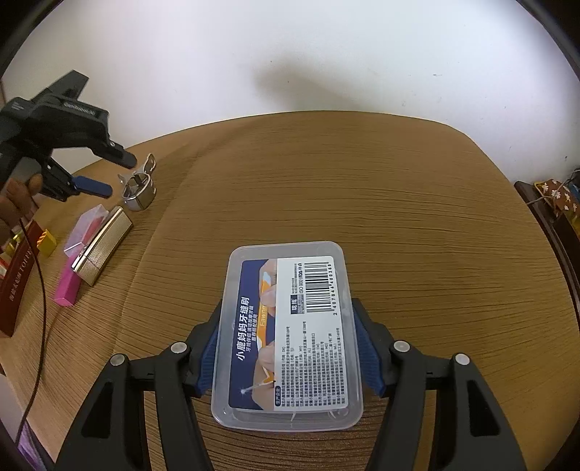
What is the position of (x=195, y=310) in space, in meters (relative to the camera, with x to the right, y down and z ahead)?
(-0.076, 0.049, 0.167)

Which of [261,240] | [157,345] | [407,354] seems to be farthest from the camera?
[261,240]

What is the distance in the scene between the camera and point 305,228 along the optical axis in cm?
20.9

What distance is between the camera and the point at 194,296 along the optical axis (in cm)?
17.5

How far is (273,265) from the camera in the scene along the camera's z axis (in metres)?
0.12

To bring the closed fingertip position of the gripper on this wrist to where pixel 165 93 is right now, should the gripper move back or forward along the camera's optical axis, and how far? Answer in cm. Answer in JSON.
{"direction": "forward", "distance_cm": 17.6}

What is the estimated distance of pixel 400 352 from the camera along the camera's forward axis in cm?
7.4

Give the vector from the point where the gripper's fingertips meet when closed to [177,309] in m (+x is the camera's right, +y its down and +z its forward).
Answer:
(-0.095, 0.014, 0.039)

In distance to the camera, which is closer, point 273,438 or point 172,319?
point 273,438

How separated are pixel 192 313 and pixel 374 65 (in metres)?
0.43

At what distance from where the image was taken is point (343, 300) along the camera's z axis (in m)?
0.10

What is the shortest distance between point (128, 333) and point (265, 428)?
15.9 centimetres

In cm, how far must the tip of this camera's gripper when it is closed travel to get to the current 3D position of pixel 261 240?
9.1

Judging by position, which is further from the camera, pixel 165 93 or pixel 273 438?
pixel 165 93

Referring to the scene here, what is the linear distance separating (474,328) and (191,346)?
0.658 feet

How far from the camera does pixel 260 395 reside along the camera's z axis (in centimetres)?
8.0

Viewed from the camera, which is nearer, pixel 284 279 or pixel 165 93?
pixel 284 279

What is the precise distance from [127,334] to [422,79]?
21.45 inches

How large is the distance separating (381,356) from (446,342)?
103mm

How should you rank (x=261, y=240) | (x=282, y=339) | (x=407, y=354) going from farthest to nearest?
(x=261, y=240)
(x=282, y=339)
(x=407, y=354)

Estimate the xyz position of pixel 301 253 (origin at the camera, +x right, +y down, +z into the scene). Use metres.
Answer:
(0.007, 0.002, 0.120)

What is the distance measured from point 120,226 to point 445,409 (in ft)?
1.12

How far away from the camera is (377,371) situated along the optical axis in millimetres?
71

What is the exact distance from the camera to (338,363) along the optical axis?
8.5 centimetres

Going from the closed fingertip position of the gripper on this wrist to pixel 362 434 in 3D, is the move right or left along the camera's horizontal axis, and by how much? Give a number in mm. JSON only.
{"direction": "right", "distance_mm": 45}

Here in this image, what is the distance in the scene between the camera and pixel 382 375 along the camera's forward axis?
68 mm

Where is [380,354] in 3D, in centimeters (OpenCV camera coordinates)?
(3.6, 4.1, 7.6)
